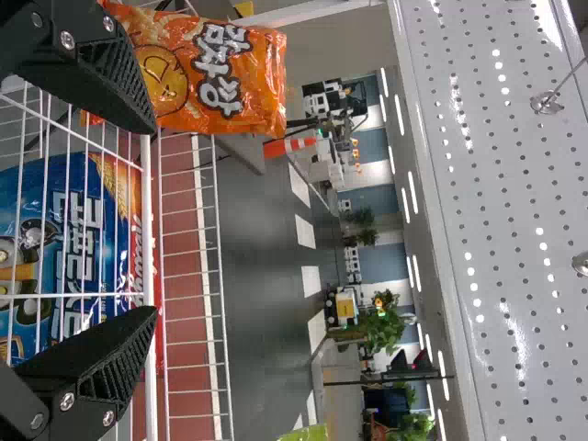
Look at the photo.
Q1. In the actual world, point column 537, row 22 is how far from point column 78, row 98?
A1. Roughly 50.8 cm

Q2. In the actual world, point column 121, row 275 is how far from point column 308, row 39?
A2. Roughly 198.7 cm

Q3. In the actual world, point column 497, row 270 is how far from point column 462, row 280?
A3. Roughly 3.7 cm

